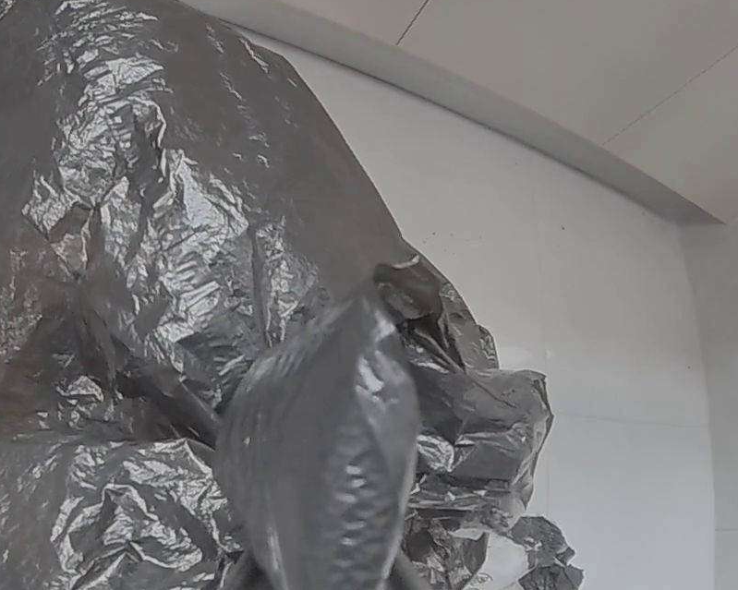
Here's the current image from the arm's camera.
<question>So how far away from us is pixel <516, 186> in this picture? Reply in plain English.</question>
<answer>0.742 meters or so.</answer>
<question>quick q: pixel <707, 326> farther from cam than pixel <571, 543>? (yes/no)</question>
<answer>yes</answer>
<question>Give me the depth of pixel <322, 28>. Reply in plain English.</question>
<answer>Pixel <322, 28> sits about 0.601 meters away.</answer>
